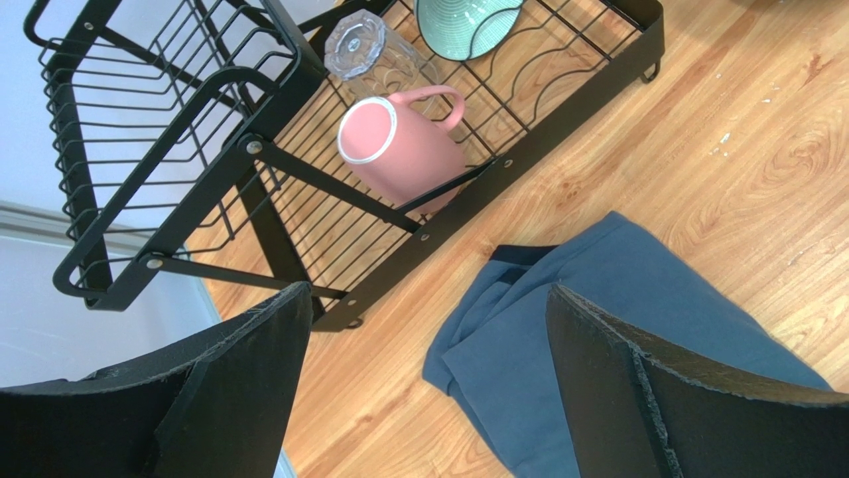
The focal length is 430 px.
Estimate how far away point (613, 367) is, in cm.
9.3
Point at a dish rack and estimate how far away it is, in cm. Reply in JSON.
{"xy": [199, 103], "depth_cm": 20.1}
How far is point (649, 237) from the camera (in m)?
0.328
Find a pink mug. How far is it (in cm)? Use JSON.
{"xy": [399, 151], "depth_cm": 34.3}
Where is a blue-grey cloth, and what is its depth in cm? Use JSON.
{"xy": [487, 360], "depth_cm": 36.0}
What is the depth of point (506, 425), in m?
0.339
